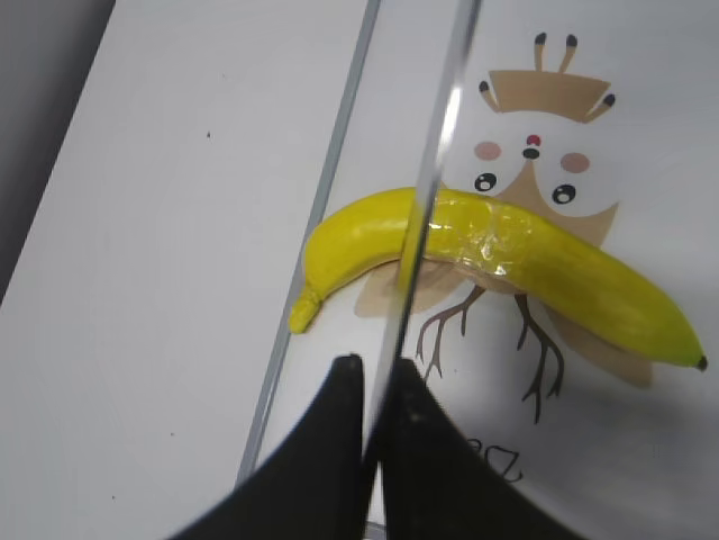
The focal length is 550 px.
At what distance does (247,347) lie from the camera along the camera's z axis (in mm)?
289

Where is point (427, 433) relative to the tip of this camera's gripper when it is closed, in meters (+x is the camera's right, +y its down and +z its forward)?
(0.008, -0.004, -0.034)

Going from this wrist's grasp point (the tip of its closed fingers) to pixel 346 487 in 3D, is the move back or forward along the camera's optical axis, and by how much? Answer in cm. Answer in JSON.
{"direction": "back", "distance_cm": 4.8}

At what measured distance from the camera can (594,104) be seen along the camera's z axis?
0.263 meters

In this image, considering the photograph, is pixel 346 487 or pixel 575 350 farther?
pixel 575 350

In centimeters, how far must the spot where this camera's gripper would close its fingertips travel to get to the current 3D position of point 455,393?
14.3

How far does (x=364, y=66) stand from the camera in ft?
0.975

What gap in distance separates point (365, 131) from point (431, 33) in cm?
6.2

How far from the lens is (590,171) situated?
25.7cm

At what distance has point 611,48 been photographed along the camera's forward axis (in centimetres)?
26.6

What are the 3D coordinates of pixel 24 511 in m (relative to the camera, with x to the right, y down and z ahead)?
(-0.188, 0.142, 0.308)

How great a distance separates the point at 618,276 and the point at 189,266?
0.217 meters

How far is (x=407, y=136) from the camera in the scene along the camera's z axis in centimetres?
28.4

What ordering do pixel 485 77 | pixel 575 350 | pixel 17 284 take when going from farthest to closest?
1. pixel 17 284
2. pixel 485 77
3. pixel 575 350

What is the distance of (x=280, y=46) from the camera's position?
31.8 cm

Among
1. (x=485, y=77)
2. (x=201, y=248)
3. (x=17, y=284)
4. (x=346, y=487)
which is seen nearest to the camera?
(x=346, y=487)

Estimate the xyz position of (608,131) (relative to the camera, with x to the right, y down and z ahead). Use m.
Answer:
(0.114, -0.057, 0.259)

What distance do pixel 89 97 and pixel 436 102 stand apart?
219 mm

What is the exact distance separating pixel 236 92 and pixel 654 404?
0.265m

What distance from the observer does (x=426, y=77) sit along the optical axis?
28.8cm

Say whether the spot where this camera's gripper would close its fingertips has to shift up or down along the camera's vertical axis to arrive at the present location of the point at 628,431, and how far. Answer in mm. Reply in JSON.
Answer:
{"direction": "down", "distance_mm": 42}

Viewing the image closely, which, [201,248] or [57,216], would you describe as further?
[57,216]

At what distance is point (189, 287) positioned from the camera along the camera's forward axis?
0.306 m

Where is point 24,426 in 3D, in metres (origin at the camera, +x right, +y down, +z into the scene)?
(-0.194, 0.098, 0.318)

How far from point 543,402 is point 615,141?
4.87 inches

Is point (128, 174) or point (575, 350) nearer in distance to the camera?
point (575, 350)
